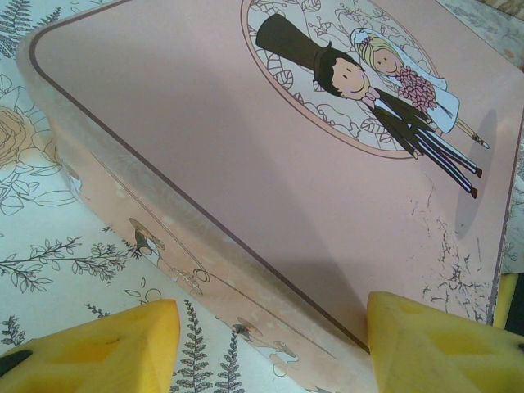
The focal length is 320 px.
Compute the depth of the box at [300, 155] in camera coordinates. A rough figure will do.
Around 11 cm.

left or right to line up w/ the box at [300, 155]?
Right.

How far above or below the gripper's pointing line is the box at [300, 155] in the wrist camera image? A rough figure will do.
Up 4 cm.

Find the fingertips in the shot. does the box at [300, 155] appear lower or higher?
Higher.

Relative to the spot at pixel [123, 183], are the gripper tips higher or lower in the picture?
Lower.

